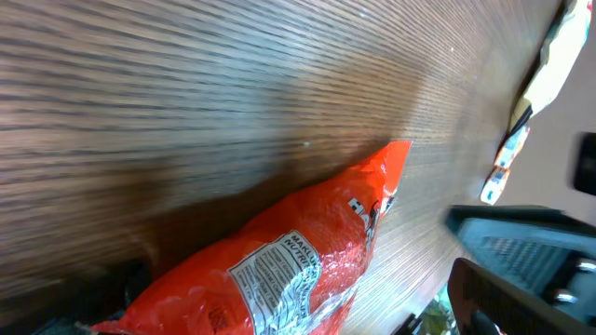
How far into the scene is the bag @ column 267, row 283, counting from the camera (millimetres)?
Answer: Looks like 90 millimetres.
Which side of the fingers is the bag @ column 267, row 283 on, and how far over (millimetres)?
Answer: From here, 8 millimetres left.
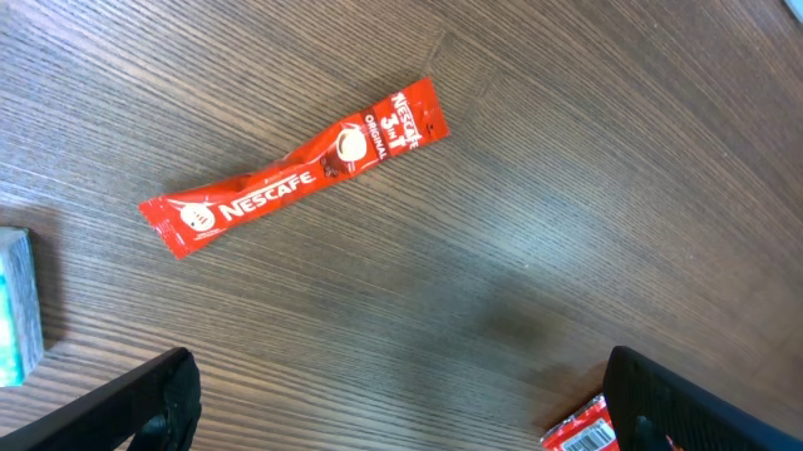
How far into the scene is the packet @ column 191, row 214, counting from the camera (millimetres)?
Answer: Looks like 193 millimetres.
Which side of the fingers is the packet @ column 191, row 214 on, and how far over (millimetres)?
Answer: From here, 100 millimetres left.
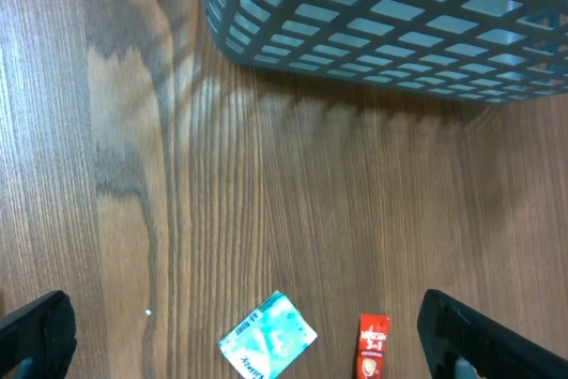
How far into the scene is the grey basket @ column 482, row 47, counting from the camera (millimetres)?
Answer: Looks like 215 millimetres.
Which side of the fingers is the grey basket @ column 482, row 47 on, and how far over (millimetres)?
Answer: From here, 148 millimetres right.
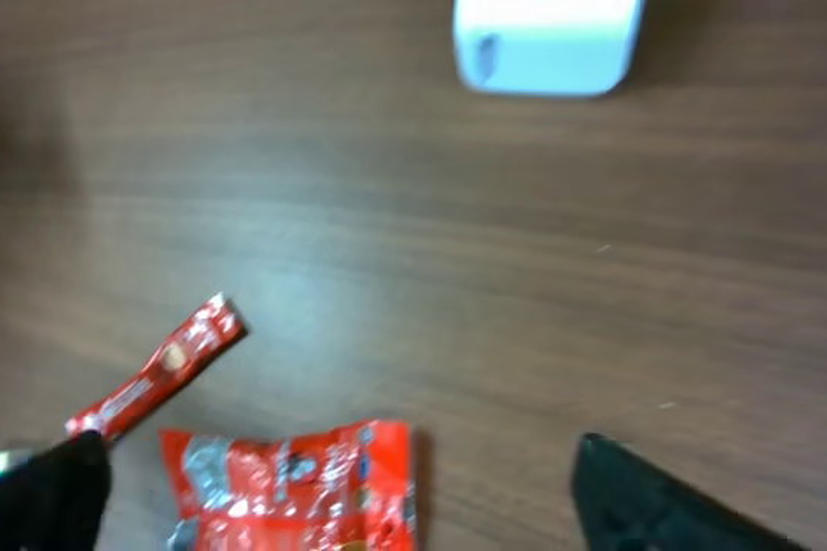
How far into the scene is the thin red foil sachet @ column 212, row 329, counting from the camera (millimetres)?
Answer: Looks like 342 millimetres.
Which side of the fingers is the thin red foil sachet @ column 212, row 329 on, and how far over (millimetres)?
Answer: From here, 90 millimetres left.
